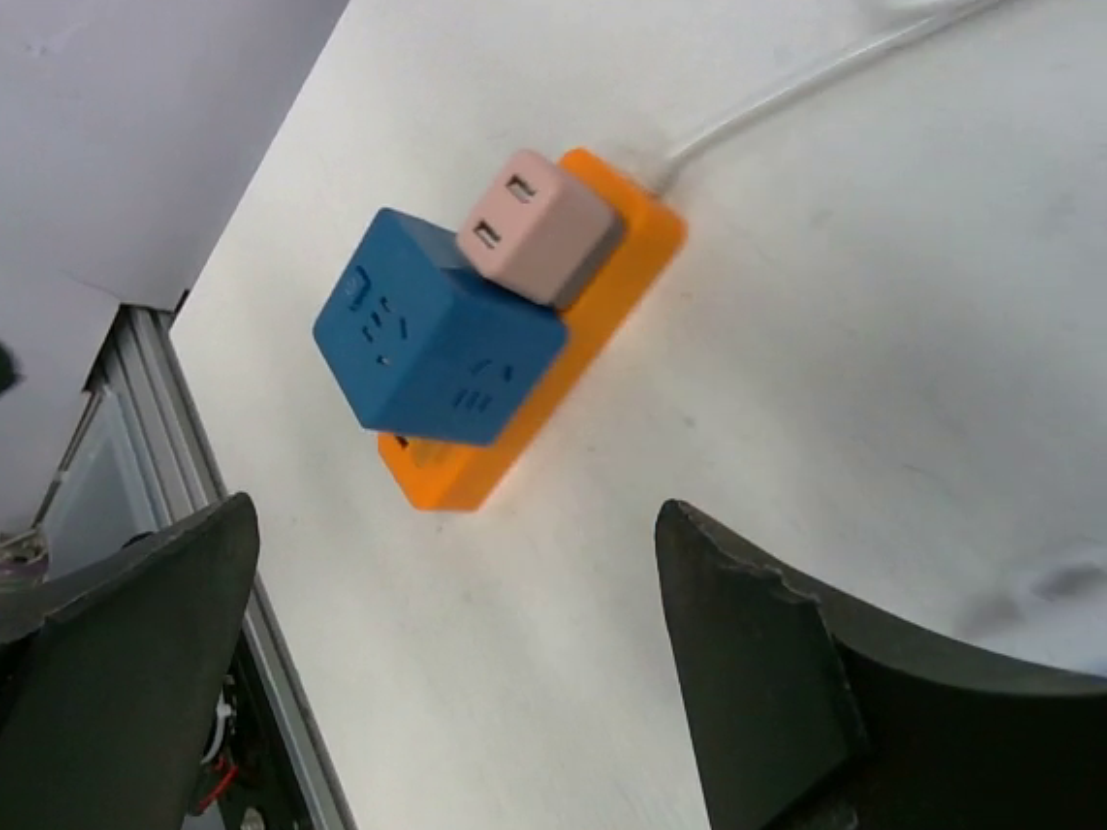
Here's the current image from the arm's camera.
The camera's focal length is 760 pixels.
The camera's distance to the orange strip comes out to 0.274 m.
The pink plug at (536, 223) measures 0.046 m across.
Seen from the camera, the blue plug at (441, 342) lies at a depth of 0.244 m.
